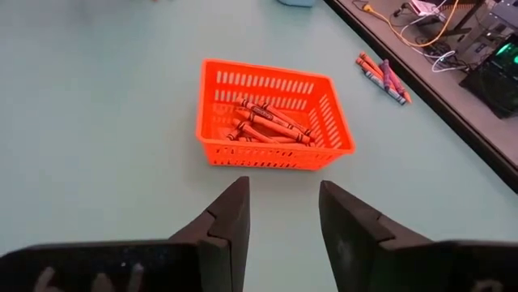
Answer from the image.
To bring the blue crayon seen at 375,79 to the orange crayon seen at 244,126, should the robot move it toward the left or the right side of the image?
Left

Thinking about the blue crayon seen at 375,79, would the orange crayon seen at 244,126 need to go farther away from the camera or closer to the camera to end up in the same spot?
Farther

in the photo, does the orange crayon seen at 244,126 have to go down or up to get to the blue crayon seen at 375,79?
Up

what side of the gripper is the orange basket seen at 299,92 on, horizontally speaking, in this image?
Right

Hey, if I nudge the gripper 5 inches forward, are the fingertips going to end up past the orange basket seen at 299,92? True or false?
False

